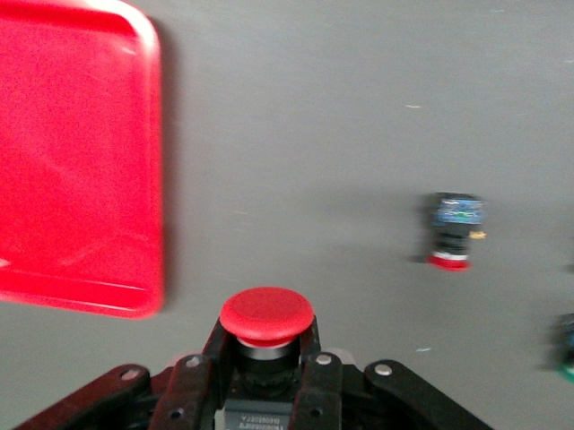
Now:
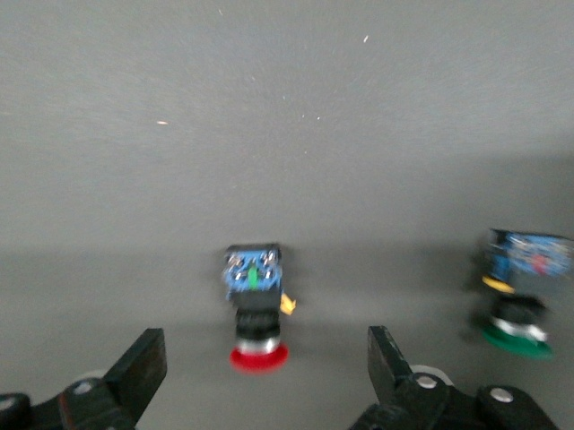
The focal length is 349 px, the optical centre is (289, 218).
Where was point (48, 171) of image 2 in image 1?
[329, 129]
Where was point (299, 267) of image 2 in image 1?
[478, 210]
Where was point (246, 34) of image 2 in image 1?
[487, 48]
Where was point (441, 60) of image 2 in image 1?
out of view
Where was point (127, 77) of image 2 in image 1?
[397, 70]
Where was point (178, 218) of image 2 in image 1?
[407, 169]
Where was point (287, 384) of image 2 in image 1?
[449, 282]
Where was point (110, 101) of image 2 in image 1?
[381, 86]
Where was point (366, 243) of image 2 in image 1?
[527, 200]
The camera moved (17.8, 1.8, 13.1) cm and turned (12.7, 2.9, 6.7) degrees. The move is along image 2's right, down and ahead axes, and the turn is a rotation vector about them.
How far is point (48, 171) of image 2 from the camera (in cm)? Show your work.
Match in image 1: (329, 129)
Lens distortion: small
Without the rotation = (329, 129) rotated by (-12.7, -2.9, -6.7) degrees = (304, 205)
Shift in x = 304 − 48 = 256 px
Pixels from centre = 304 − 289 = 15 px
Depth = (focal length × move right − pixels from centre × move ahead) ÷ shift = (349 × 17.8 − 15 × 13.1) ÷ 256 = (6212.2 − 196.5) ÷ 256 = 6015.7 ÷ 256 = 23.5 cm
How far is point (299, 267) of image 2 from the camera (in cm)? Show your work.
Match in image 1: (478, 210)
Lens distortion: small
Without the rotation = (478, 210) rotated by (-12.7, -2.9, -6.7) degrees = (460, 266)
Shift in x = 460 − 299 = 161 px
Pixels from centre = 460 − 289 = 171 px
Depth = (focal length × move right − pixels from centre × move ahead) ÷ shift = (349 × 17.8 − 171 × 13.1) ÷ 161 = (6212.2 − 2240.1) ÷ 161 = 3972.1 ÷ 161 = 24.7 cm
